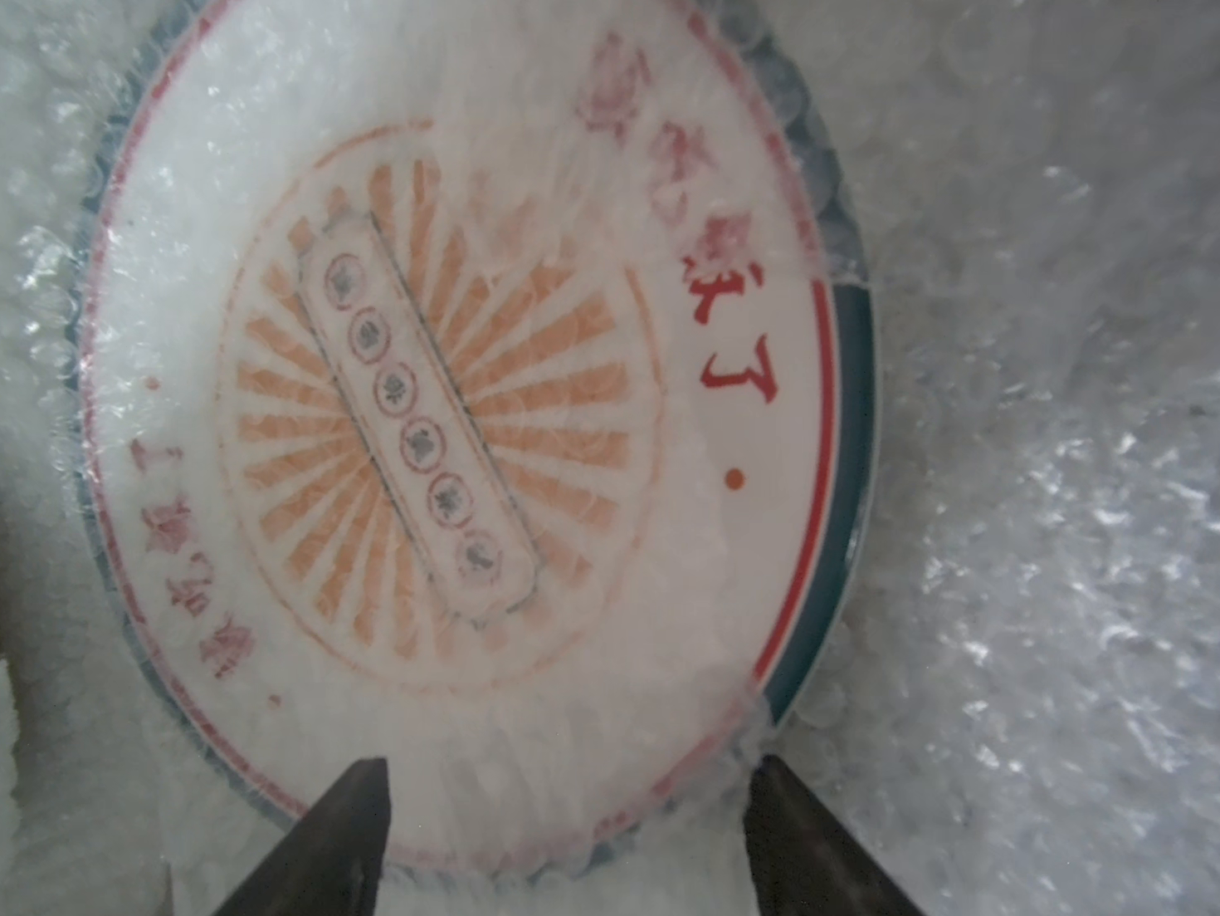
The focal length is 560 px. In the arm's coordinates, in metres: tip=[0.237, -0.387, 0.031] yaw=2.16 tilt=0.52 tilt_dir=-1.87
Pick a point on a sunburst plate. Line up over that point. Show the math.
Sunburst plate: at (431, 421)
Going straight down, the gripper lands at: (605, 714)
Offset right in the picture ≈ -0.038 m
Offset up in the picture ≈ 0.053 m
Picture right, in the arm's axes = (cos(yaw), sin(yaw)) = (cos(2.16), sin(2.16)) = (-0.556, 0.831)
Picture up, in the arm's axes = (-sin(yaw), cos(yaw)) = (-0.831, -0.556)
Move = offset right × picture right + offset up × picture up = -0.038 × (-0.556, 0.831) + 0.053 × (-0.831, -0.556) = (-0.023, -0.061) m
New position = tip + move = (0.237, -0.387) + (-0.023, -0.061) = (0.214, -0.448) m
Length of the move = √((-0.023)² + (-0.061)²) = 0.065 m
Lined up before moving (within 0.02 m)? 0.065 ≥ 0.02, so no
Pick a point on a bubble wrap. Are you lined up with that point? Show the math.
Bubble wrap: at (1086, 543)
Going straight down, the gripper lands at: (605, 714)
Offset right in the picture ≈ 0.072 m
Offset up in the picture ≈ 0.038 m
Picture right, in the arm's axes = (cos(yaw), sin(yaw)) = (cos(2.16), sin(2.16)) = (-0.556, 0.831)
Picture up, in the arm's axes = (-sin(yaw), cos(yaw)) = (-0.831, -0.556)
Move = offset right × picture right + offset up × picture up = 0.072 × (-0.556, 0.831) + 0.038 × (-0.831, -0.556) = (-0.072, 0.039) m
New position = tip + move = (0.237, -0.387) + (-0.072, 0.039) = (0.165, -0.348) m
Length of the move = √((-0.072)² + 0.039²) = 0.082 m
Lined up (within 0.02 m)? 0.082 ≥ 0.02, so no
